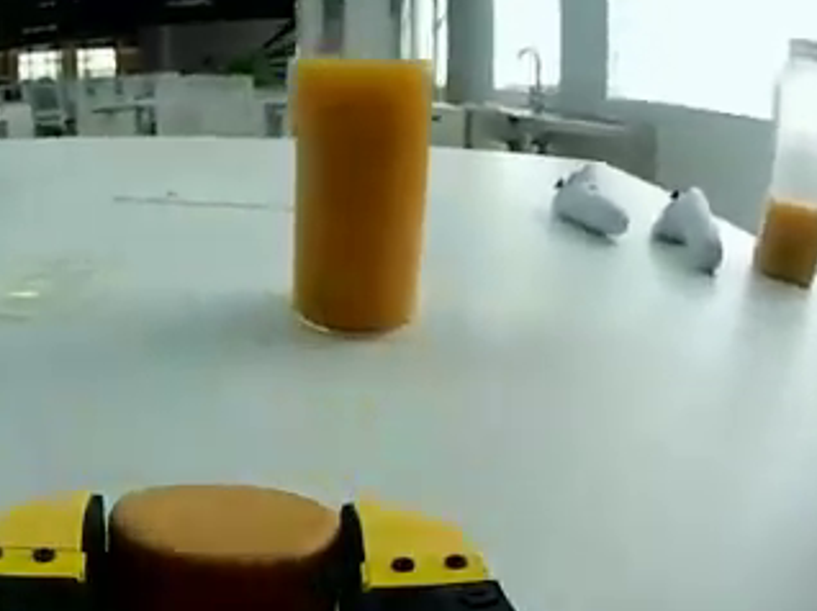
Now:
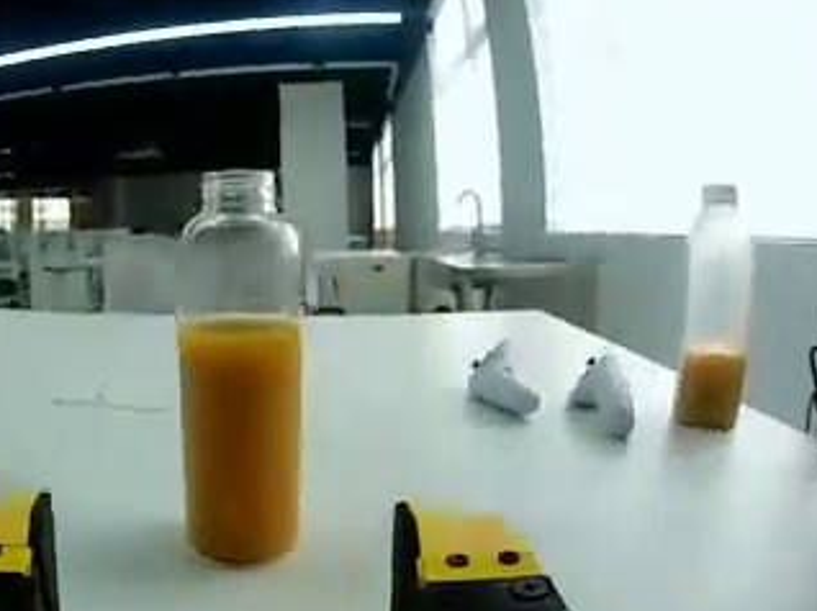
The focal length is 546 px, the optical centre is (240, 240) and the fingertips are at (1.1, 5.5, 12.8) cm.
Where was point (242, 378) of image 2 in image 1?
[368, 123]
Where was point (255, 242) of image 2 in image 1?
out of view
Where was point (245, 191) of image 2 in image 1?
out of view
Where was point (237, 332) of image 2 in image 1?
[364, 72]
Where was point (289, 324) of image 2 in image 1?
[418, 70]
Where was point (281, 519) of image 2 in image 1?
[400, 288]
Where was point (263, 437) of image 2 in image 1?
[390, 184]
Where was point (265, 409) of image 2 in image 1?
[391, 161]
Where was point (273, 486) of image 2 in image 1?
[394, 250]
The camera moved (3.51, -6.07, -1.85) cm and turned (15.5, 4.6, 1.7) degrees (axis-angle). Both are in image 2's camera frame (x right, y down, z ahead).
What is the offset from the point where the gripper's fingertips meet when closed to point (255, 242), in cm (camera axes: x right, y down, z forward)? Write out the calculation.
Match in image 1: out of view, so can't triangulate
Estimated depth ~ 26.0 cm
Right of the camera = (x - centre x) * depth / focal length = (255 - 240) * 26.0 / 546 = 0.7 cm
Down from the camera = (y - centre y) * depth / focal length = (242 - 240) * 26.0 / 546 = 0.1 cm
Offset = (right, down, depth) - fingertips = (0.7, 0.1, 26.0) - (1.1, 5.5, 12.8) = (-0.4, -5.4, 13.2) cm
Is that point where the fingertips would close? no
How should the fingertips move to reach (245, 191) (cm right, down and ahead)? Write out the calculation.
Match in image 1: out of view, so can't triangulate
Estimated depth ~ 26.4 cm
Right of the camera = (x - centre x) * depth / focal length = (245 - 240) * 26.4 / 546 = 0.2 cm
Down from the camera = (y - centre y) * depth / focal length = (191 - 240) * 26.4 / 546 = -2.4 cm
Offset = (right, down, depth) - fingertips = (0.2, -2.4, 26.4) - (1.1, 5.5, 12.8) = (-0.9, -7.9, 13.6) cm
Is that point where the fingertips would close? no
